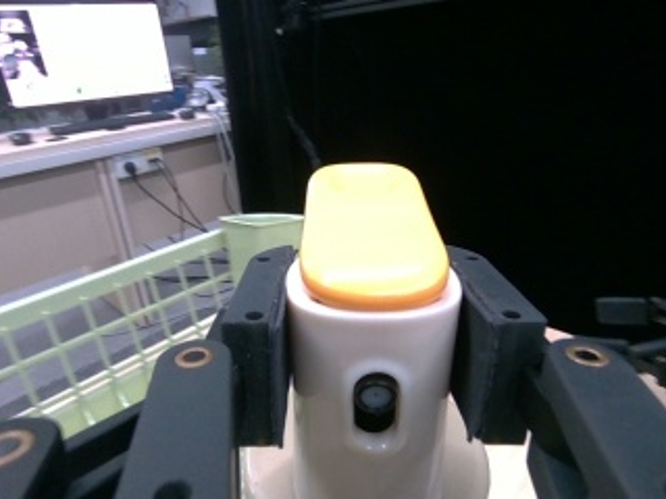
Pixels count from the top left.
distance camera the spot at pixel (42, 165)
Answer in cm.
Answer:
141.1cm.
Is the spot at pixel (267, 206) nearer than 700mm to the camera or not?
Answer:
No.
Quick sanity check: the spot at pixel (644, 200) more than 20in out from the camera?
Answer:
Yes.
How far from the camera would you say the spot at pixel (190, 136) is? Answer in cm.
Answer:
175.4cm.
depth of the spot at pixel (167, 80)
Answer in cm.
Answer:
203.2cm.
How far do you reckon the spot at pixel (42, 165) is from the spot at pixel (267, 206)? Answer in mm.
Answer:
724mm.
